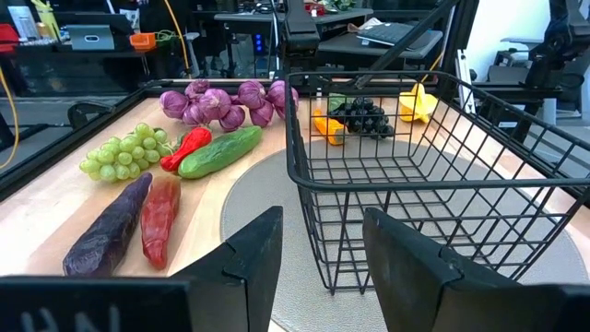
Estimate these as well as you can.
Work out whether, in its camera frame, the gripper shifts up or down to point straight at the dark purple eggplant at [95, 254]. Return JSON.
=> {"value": "down"}
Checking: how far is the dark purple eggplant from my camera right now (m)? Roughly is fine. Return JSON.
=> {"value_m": 0.26}
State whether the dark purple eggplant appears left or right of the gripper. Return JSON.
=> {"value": "left"}
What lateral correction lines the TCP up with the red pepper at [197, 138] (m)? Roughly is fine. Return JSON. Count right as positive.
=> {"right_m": -0.17}
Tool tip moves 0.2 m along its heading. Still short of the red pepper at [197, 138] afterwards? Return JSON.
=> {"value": true}
